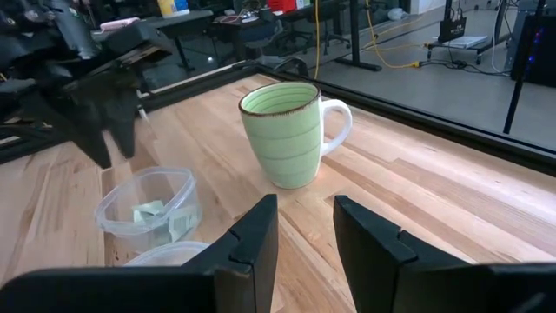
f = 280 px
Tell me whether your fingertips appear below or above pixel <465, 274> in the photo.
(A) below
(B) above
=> (B)
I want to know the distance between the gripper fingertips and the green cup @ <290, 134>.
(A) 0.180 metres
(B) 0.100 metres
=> (A)
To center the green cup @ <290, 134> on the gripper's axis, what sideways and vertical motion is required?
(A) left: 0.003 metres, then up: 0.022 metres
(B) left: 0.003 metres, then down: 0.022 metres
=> (B)
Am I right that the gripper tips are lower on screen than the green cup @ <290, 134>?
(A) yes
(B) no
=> (A)
